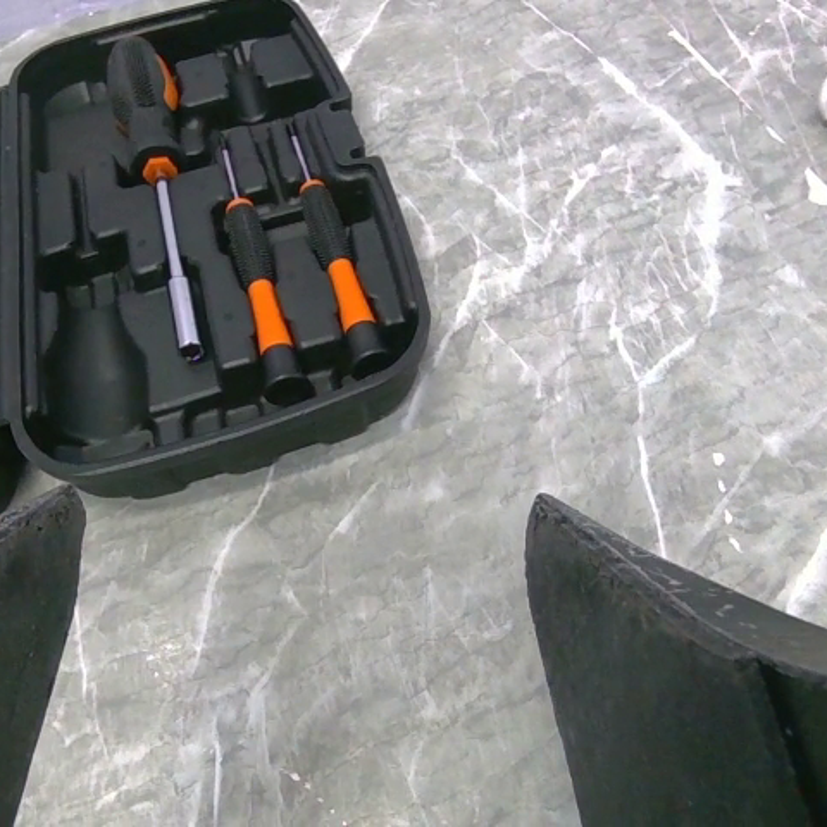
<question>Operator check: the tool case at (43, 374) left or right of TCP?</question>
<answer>left</answer>
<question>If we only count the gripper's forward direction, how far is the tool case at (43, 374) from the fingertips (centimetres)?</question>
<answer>9.3cm</answer>
